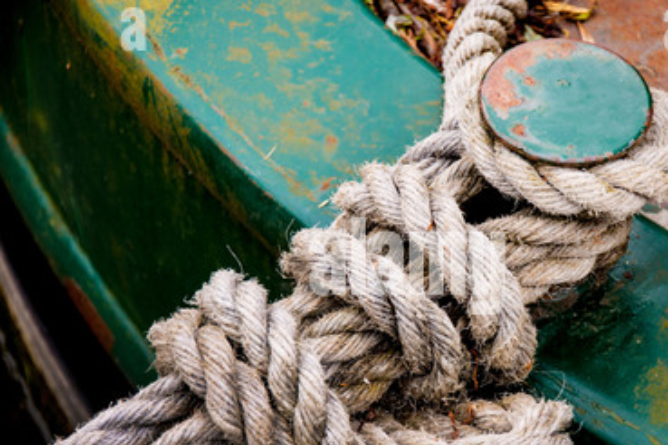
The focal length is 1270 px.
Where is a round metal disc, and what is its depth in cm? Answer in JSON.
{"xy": [565, 102], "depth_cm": 78.5}
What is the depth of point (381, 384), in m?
0.764
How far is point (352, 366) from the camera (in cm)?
75.1
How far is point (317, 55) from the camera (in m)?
0.922
